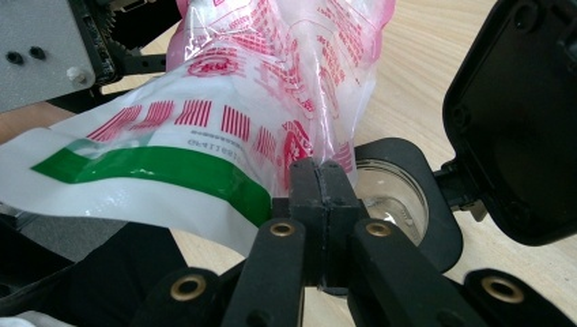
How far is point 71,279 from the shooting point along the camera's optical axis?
0.355 m

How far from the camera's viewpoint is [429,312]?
0.155ft

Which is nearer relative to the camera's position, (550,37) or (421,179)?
(550,37)

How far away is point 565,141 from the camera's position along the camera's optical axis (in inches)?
3.47

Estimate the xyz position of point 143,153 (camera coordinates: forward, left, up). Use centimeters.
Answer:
(9.7, 4.7, 0.3)

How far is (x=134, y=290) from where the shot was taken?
13.45 inches

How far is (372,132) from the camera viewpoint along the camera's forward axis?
262 millimetres

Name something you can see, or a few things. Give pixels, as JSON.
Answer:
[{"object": "clear jar", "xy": [395, 198]}, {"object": "bag", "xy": [225, 128]}]

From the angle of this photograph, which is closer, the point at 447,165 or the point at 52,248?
the point at 447,165

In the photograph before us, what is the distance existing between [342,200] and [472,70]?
0.294 feet

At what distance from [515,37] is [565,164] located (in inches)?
1.74

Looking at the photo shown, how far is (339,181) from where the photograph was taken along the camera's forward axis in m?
0.092

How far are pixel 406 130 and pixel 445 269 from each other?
0.152 metres

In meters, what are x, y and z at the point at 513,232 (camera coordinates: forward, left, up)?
(0.113, -0.087, -0.027)

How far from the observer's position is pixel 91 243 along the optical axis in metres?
1.074

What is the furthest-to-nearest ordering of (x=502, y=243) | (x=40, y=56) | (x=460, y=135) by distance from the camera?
(x=502, y=243) > (x=460, y=135) > (x=40, y=56)

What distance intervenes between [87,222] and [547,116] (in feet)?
4.450

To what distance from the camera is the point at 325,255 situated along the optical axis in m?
0.081
